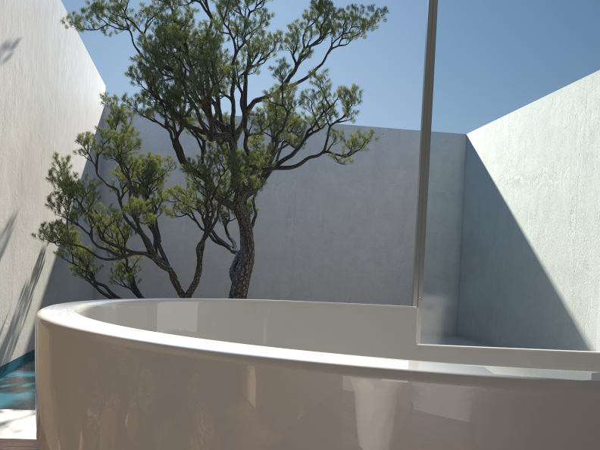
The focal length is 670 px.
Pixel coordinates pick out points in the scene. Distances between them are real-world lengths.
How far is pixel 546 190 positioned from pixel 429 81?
739 mm

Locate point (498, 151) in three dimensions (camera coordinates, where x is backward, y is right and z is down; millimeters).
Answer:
(-3123, 904, -332)

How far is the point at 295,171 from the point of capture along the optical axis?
8.94 meters

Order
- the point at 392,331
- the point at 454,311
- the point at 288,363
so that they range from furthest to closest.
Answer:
the point at 454,311
the point at 392,331
the point at 288,363

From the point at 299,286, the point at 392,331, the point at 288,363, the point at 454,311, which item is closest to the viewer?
the point at 288,363

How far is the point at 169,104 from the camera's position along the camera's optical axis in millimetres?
5088

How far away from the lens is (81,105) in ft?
23.0

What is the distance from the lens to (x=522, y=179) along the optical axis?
10.3 feet

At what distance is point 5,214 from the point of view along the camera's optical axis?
4459 mm

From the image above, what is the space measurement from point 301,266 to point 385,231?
123cm

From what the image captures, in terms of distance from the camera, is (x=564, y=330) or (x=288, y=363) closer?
(x=288, y=363)

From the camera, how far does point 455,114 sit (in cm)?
310

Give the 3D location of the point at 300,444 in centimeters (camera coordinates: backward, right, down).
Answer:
(-44, 0, 14)

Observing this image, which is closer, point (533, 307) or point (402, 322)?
point (402, 322)

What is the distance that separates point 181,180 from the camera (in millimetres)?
8704

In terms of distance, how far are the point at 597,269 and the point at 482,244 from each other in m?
0.56

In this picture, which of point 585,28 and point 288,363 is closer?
point 288,363

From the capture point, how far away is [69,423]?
56 centimetres

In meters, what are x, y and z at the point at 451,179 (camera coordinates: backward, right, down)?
(-3.08, 0.69, -0.21)

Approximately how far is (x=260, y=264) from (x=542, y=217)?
5.92 meters

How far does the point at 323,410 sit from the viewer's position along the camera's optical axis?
0.43 m

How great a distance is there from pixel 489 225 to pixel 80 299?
5628 millimetres

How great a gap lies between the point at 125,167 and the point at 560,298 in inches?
136
